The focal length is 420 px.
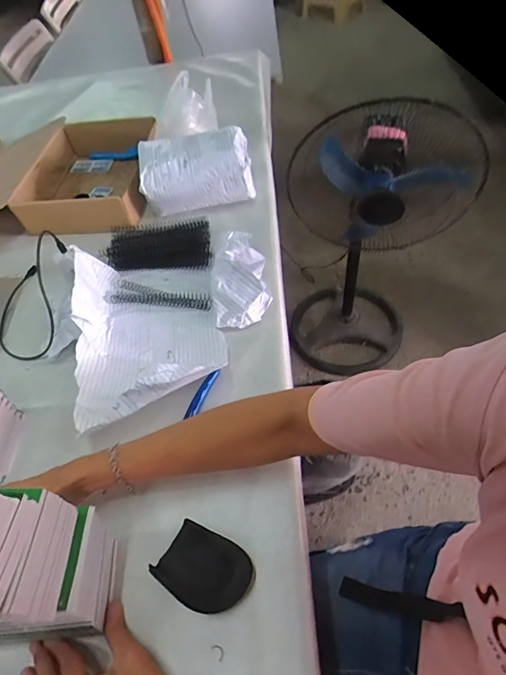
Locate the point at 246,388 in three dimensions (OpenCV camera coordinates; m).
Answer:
(-0.008, 0.065, 0.542)

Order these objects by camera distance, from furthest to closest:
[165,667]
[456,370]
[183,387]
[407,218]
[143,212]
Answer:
[407,218], [143,212], [183,387], [165,667], [456,370]

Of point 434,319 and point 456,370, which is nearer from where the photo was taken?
point 456,370

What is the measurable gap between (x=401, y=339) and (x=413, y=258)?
0.316m

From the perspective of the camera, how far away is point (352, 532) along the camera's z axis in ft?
3.660

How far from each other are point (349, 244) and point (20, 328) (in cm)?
77.1

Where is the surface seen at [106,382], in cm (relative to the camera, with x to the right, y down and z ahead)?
(-18.8, 5.8, 54.4)

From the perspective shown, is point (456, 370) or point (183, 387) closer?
point (456, 370)

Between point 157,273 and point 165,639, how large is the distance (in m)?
0.474

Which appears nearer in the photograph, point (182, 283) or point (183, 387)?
point (183, 387)

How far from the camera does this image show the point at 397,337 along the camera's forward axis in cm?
137.6

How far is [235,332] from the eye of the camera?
575 mm

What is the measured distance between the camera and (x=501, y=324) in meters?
1.376

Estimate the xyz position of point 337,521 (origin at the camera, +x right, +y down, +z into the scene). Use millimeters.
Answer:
(227, 494, 1131)

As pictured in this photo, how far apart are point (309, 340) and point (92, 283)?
91.5 centimetres

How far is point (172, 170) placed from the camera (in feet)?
2.238

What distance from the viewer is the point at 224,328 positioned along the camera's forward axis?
57.7 centimetres

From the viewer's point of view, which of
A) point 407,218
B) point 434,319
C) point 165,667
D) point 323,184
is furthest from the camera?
point 434,319

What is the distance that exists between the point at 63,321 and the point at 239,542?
390mm

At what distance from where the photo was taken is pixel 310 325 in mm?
1629

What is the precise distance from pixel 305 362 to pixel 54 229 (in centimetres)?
90.4

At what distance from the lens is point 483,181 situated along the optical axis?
810 millimetres

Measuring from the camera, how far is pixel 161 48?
1163mm
